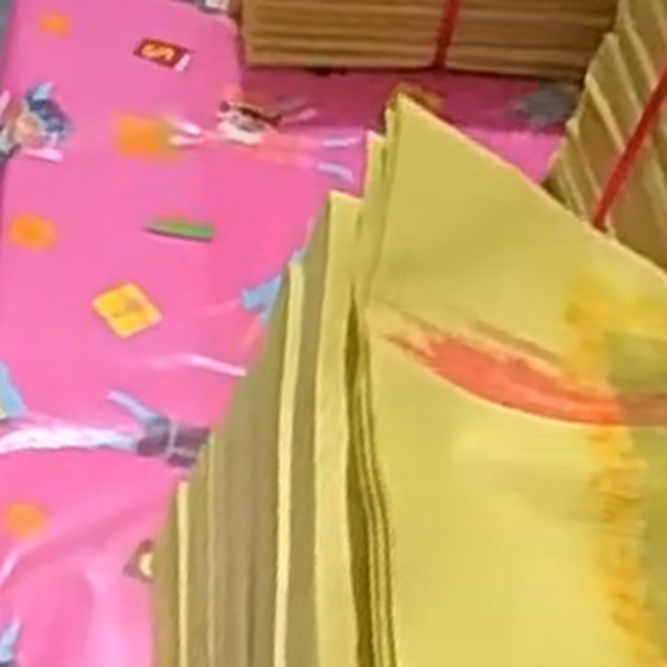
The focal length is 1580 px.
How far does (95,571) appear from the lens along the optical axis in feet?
1.590

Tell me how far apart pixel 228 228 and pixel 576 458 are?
27.3 cm

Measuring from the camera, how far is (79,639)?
471mm

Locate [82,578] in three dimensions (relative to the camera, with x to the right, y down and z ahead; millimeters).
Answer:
(-77, 75, 483)

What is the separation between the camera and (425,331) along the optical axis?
33.5 cm

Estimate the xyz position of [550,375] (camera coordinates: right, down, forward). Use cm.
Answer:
(4.7, 0.9, 35.4)

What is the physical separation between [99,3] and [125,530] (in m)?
0.270

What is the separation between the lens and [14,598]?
474mm

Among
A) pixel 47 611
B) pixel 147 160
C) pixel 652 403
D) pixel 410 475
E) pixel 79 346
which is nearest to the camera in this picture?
pixel 410 475

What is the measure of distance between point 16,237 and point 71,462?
10.3 centimetres

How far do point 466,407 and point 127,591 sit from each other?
19.0 centimetres

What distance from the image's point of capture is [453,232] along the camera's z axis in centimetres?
35.5

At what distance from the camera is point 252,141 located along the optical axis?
24.56 inches

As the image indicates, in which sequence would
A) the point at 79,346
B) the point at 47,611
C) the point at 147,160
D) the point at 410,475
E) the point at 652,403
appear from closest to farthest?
the point at 410,475
the point at 652,403
the point at 47,611
the point at 79,346
the point at 147,160

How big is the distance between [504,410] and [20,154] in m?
0.314

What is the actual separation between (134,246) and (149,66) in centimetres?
10.2

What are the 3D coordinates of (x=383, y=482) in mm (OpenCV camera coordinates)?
(9, 28, 302)

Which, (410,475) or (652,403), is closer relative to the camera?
(410,475)

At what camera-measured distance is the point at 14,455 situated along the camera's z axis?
507mm

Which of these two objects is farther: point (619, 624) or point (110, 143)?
point (110, 143)

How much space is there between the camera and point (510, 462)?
0.325m

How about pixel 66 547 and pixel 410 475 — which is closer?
pixel 410 475

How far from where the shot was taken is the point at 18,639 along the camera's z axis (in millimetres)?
462
